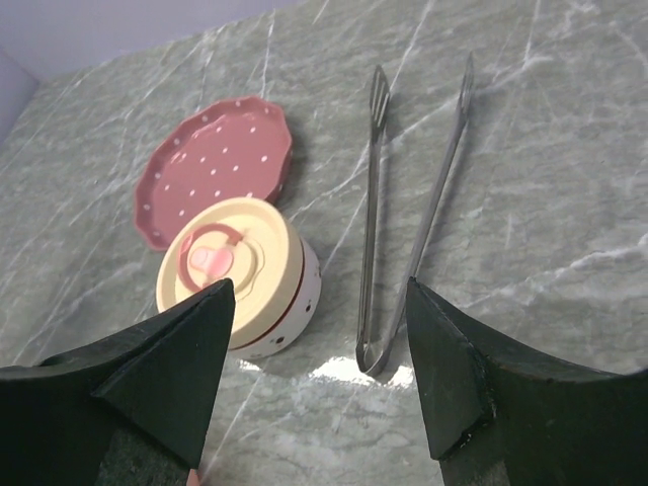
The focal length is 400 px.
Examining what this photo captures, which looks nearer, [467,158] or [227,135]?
[467,158]

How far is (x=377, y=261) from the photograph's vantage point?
318mm

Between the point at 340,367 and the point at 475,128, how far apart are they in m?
0.226

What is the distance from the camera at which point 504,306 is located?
0.873 feet

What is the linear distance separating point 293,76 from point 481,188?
0.274 metres

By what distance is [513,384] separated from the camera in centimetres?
6.0

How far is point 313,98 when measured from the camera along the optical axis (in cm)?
43.8

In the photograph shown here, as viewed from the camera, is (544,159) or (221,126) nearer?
(544,159)

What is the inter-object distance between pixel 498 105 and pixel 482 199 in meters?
0.095

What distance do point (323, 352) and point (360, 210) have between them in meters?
0.124

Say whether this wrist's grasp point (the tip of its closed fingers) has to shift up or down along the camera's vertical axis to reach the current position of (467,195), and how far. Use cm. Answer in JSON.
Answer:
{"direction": "up", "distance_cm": 5.4}

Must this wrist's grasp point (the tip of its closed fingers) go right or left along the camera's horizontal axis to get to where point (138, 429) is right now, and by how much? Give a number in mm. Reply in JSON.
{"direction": "left", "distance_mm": 33}

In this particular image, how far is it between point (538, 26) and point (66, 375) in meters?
0.439

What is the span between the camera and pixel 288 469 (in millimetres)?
271

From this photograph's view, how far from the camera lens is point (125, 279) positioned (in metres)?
0.421

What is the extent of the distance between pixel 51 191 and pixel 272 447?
0.508m

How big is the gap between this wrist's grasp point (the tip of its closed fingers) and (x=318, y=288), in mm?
166

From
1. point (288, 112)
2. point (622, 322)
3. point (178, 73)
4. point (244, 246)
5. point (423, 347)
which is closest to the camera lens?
point (423, 347)

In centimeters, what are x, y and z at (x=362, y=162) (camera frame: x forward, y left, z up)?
(36.9, -2.9, 7.2)

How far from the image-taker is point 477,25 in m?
0.393

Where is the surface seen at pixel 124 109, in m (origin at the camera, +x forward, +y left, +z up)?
(0.593, 0.311, 0.196)

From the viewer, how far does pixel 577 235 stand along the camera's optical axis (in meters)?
0.269

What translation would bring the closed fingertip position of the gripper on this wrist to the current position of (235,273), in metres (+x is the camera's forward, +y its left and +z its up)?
(0.133, 0.063, -0.005)

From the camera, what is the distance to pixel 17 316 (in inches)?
18.32

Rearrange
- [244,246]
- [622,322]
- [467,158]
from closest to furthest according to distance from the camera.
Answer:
[622,322], [244,246], [467,158]

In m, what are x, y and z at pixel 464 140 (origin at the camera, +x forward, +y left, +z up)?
(0.338, -0.113, 0.085)

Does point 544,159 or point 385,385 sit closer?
point 385,385
